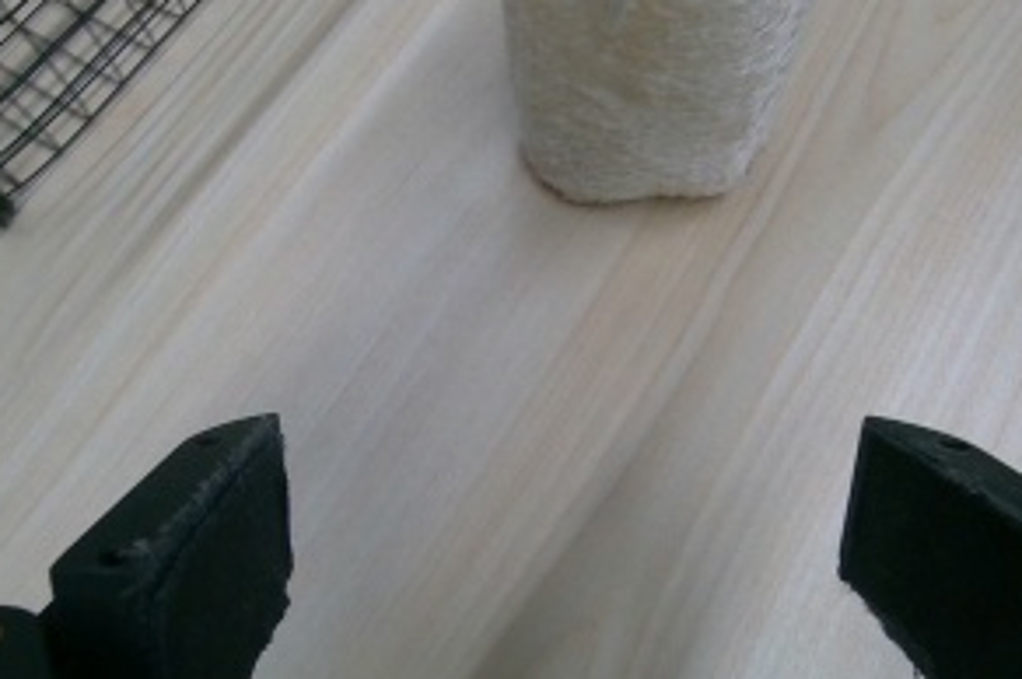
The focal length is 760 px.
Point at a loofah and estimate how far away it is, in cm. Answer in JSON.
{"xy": [645, 71], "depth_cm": 14.0}
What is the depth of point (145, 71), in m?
0.207
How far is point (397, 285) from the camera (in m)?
0.186
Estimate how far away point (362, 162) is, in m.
0.196
